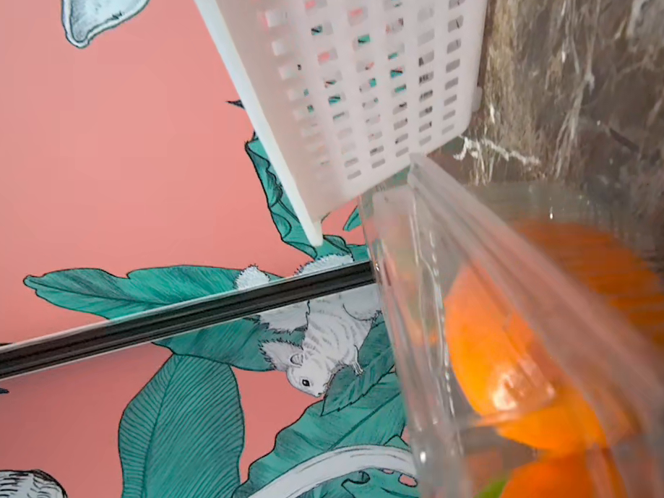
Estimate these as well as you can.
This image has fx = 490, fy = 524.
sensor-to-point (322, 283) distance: 89.1 centimetres.
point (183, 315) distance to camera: 91.0 centimetres.
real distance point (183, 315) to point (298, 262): 21.6 centimetres.
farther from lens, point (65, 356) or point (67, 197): Point (65, 356).
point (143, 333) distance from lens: 91.6 centimetres.
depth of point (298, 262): 85.6 centimetres.
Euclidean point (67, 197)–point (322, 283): 36.8 centimetres.
